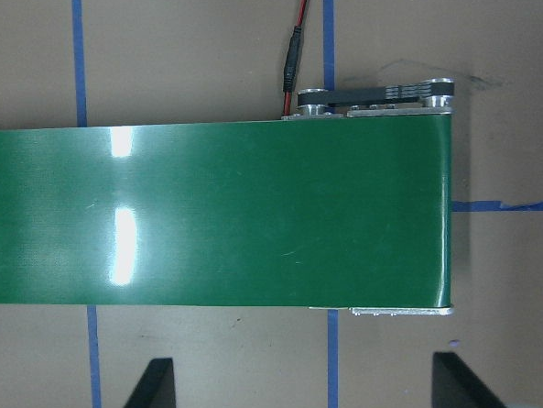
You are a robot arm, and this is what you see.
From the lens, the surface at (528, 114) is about 37.7 cm away.
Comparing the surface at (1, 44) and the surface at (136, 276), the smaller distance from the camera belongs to the surface at (136, 276).
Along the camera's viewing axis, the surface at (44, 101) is 41.6 cm out.
